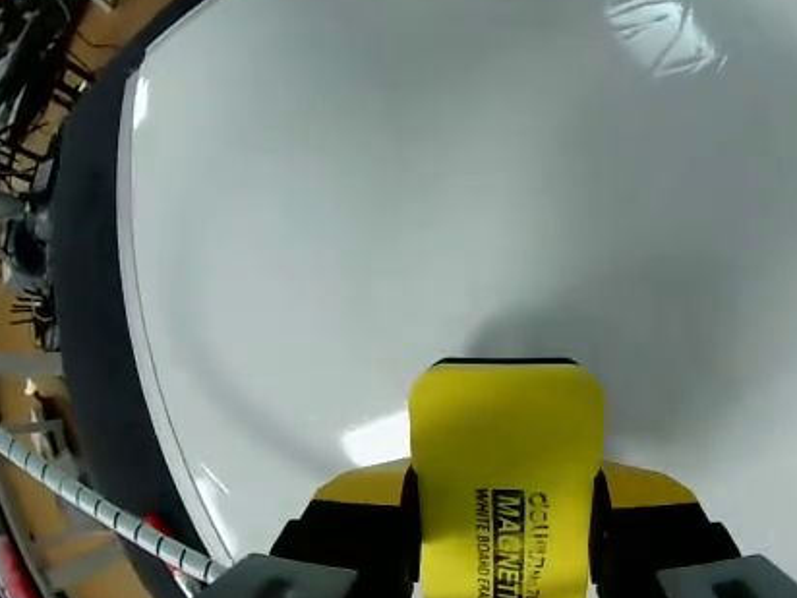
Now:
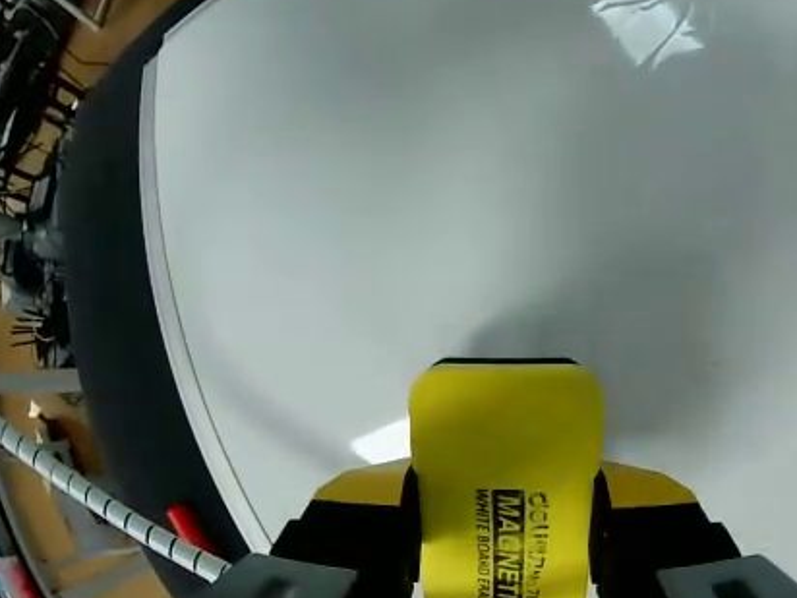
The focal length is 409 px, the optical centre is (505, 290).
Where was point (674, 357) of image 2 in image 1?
[636, 418]
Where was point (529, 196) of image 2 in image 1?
[494, 231]
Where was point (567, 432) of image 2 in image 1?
moved
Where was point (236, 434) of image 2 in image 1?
[196, 440]
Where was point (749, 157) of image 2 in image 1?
[750, 201]
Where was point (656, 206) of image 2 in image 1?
[636, 251]
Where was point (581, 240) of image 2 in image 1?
[546, 285]
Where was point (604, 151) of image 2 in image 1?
[584, 185]
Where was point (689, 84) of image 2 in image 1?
[691, 112]
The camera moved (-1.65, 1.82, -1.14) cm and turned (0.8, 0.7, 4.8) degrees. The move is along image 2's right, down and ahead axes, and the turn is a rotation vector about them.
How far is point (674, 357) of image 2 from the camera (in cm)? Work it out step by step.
Match in image 1: (636, 418)
Lens distortion: too large to triangulate
Estimated depth ≈ 14.8 cm
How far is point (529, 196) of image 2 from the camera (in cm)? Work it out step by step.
Match in image 1: (494, 231)
Lens distortion: small
With the camera's turn undone = (494, 231) rotated by (-0.8, -0.7, -4.8) degrees = (484, 238)
Parallax in x = 484 - 529 = -45 px
Pixels from centre = 484 - 505 = -21 px
Depth = (focal length × move right - pixels from centre × move ahead) / parallax = (409 × (-1.65) - (-21) × (-1.14)) / (-45) = (-674.85 - 23.94) / (-45) = -698.79 / (-45) = 15.5 cm
